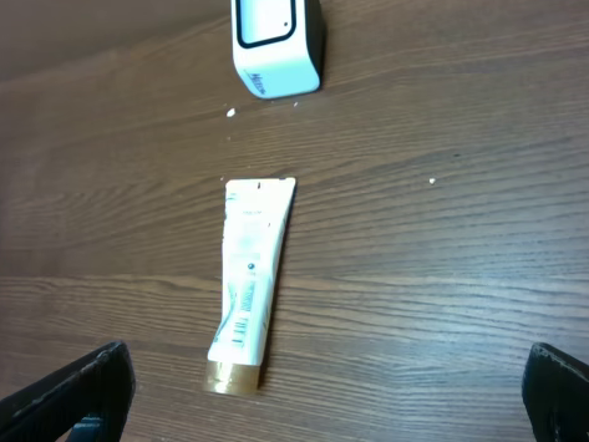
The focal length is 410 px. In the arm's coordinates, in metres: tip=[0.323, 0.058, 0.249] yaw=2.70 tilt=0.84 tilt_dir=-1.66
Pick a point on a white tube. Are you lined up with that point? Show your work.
White tube: at (257, 197)
Where the gripper would land if it went straight down: (442, 362)
Offset right in the picture ≈ -0.175 m
Offset up in the picture ≈ 0.163 m
Picture right, in the arm's axes = (cos(yaw), sin(yaw)) = (cos(2.70), sin(2.70)) = (-0.904, 0.427)
Picture up, in the arm's axes = (-sin(yaw), cos(yaw)) = (-0.427, -0.904)
Move = offset right × picture right + offset up × picture up = -0.175 × (-0.904, 0.427) + 0.163 × (-0.427, -0.904) = (0.089, -0.222) m
Goal = tip + move = (0.323, 0.058) + (0.089, -0.222) = (0.412, -0.164) m
Distance to move = √(0.089² + (-0.222)²) = 0.239 m
Lined up (within 0.02 m)? 0.239 ≥ 0.02, so no
